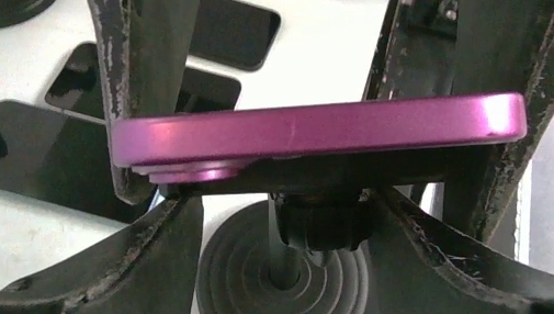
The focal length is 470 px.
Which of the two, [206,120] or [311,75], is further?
[311,75]

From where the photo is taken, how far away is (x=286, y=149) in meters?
0.08

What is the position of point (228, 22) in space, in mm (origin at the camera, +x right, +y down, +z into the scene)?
(-44, -122, 424)

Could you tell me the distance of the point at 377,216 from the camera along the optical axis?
0.13m

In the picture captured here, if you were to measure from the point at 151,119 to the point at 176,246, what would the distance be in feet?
0.14

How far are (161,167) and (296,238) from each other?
5.0 centimetres

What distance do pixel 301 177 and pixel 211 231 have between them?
0.24 metres

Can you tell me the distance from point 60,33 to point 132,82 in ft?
1.23

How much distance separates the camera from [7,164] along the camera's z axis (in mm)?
346

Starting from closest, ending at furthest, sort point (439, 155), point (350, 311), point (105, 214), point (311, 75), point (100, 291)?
point (100, 291) → point (439, 155) → point (350, 311) → point (105, 214) → point (311, 75)

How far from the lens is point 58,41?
411 millimetres

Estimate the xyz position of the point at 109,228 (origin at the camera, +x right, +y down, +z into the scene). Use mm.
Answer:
(-116, 49, 331)

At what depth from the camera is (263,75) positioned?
15.70 inches

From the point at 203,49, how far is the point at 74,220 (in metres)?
0.17

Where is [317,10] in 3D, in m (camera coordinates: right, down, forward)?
(0.039, -0.139, 0.438)

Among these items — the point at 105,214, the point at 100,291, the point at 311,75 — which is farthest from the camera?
the point at 311,75

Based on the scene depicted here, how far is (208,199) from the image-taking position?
0.34 m

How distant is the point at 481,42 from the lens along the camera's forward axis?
10.9cm

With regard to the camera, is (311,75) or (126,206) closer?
(126,206)

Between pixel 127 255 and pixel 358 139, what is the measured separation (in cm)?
4.7

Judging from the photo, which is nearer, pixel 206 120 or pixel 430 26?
pixel 206 120

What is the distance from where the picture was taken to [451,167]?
108 mm

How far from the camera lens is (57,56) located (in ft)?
1.32
